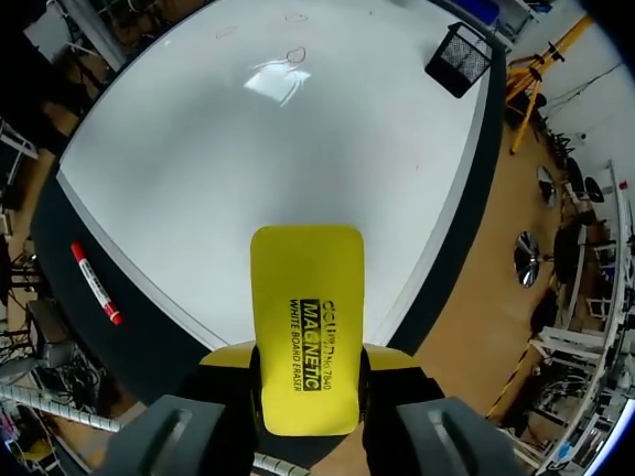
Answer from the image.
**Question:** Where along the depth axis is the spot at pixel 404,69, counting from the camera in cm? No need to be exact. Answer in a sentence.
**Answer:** Relative to the camera, the spot at pixel 404,69 sits at a depth of 26 centimeters.

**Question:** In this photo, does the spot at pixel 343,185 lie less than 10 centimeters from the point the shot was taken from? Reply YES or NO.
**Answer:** NO.

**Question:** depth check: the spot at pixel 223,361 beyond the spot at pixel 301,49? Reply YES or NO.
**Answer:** NO.

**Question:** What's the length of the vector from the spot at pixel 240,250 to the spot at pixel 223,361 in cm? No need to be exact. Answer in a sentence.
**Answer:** From the spot at pixel 240,250 to the spot at pixel 223,361 it is 14 centimeters.

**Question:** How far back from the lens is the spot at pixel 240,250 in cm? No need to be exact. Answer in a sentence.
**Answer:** The image puts the spot at pixel 240,250 at a depth of 21 centimeters.

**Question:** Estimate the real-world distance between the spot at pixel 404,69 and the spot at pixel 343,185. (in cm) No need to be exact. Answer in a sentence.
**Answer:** The 3D distance between the spot at pixel 404,69 and the spot at pixel 343,185 comes to 22 centimeters.

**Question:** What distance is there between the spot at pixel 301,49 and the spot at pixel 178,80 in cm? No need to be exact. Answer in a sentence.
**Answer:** The distance of the spot at pixel 301,49 from the spot at pixel 178,80 is about 18 centimeters.

